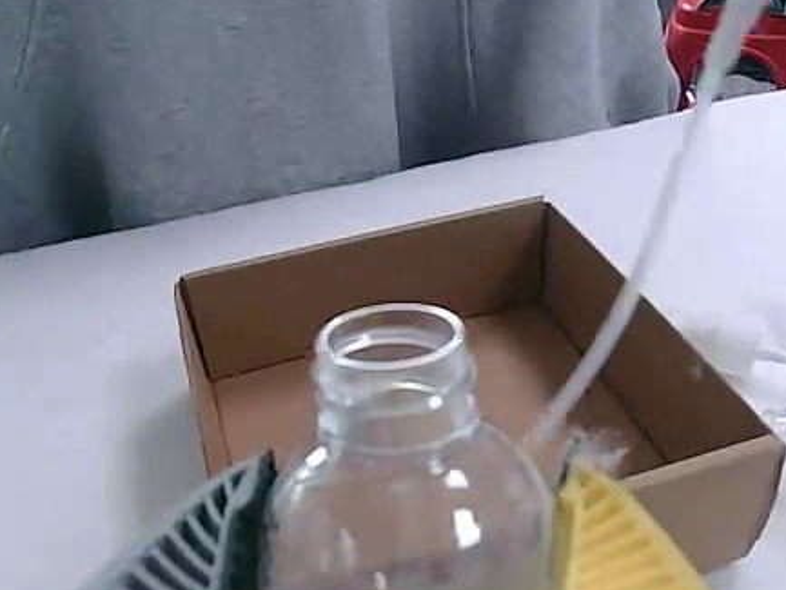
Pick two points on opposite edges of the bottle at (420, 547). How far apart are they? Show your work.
Physical size ≈ 3.9 cm
Edges: (267, 547), (552, 547)
Apparent size = 552 - 267 = 285 px
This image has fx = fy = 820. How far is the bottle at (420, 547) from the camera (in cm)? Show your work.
Distance from the camera = focal length * physical size / apparent size = 820 * 3.9 / 285 = 11.2 cm
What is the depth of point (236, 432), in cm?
32.2
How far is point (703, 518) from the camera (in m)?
0.230
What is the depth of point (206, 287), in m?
0.313
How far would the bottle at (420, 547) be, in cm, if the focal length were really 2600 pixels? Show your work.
Distance from the camera = focal length * physical size / apparent size = 2600 * 3.9 / 285 = 35.6 cm
